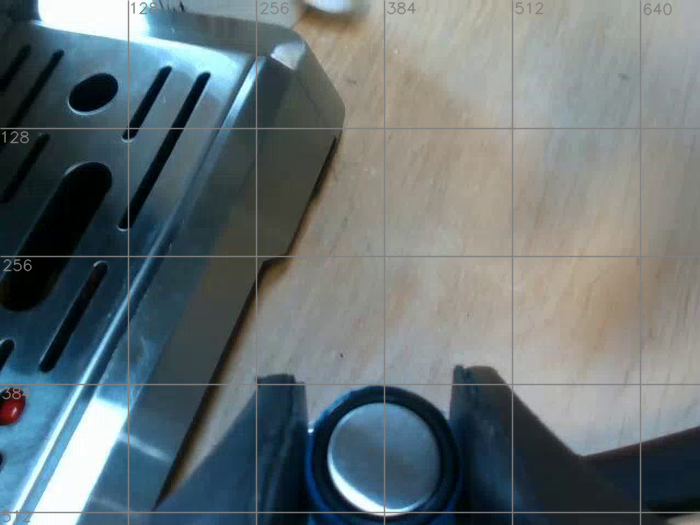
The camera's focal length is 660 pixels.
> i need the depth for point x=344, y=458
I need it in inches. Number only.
4.1
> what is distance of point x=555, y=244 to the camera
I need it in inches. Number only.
9.9
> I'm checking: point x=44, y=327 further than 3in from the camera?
Yes.
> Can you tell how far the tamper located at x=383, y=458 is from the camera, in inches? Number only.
4.1
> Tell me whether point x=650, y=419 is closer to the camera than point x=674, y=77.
Yes.
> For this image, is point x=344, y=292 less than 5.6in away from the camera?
No.
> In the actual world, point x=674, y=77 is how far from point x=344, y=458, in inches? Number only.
9.7
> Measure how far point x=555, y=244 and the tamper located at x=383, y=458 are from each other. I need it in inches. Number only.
6.6
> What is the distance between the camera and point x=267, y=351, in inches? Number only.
9.7
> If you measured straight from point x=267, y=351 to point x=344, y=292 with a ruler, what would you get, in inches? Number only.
1.4
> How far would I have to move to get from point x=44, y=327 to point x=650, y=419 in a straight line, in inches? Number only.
7.6
